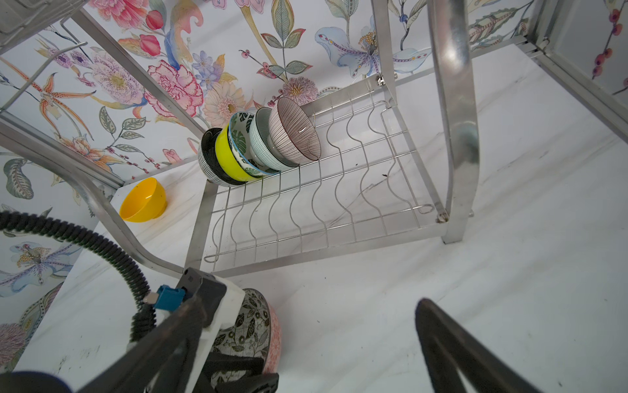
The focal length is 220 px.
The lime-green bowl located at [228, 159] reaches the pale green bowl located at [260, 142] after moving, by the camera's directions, 6 centimeters to the right, 2 centimeters up and 2 centimeters back.
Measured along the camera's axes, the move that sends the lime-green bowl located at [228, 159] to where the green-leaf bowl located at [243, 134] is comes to 1 centimeter to the right, 5 centimeters up and 4 centimeters forward.
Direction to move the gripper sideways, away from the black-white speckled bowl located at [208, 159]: right.
